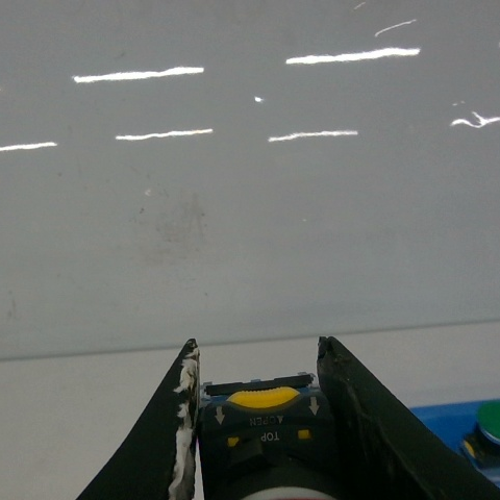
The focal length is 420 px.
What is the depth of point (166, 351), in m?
0.566
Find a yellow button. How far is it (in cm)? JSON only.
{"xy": [270, 398], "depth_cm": 8.7}
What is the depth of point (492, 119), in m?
0.516
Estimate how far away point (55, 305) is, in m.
0.575
